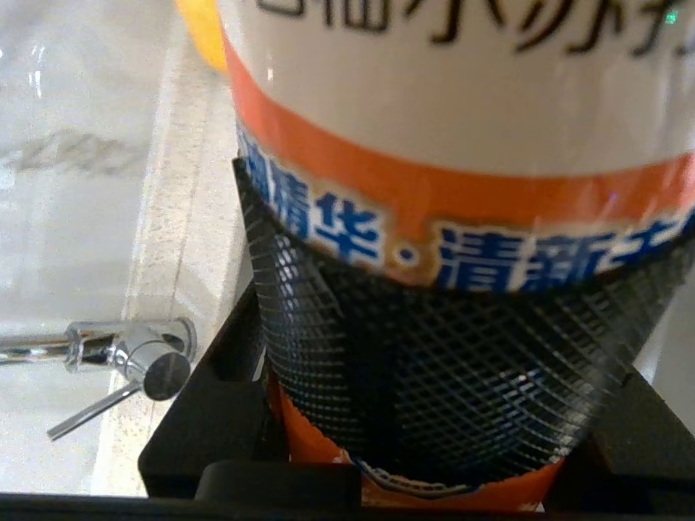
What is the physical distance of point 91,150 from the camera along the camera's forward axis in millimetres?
453

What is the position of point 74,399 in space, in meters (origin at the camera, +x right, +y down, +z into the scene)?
(-0.279, 0.143, 0.483)

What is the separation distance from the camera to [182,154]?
50.5cm

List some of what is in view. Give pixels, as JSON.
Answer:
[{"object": "glossy cylindrical bottle", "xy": [497, 129]}]

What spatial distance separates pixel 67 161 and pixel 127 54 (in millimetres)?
117

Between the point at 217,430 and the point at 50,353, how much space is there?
1.314 ft

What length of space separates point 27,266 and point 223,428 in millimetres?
446

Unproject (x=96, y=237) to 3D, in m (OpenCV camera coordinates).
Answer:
(-0.248, -0.022, 0.472)

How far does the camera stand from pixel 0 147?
40.3 centimetres

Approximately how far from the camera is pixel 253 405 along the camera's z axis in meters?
0.085

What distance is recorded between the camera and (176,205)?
0.512m

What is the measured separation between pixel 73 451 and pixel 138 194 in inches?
10.97

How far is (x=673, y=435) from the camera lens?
7.8cm

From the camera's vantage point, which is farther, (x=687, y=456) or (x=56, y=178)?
(x=56, y=178)

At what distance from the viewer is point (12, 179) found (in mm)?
414

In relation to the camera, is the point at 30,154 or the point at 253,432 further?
the point at 30,154

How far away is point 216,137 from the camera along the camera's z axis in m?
0.496
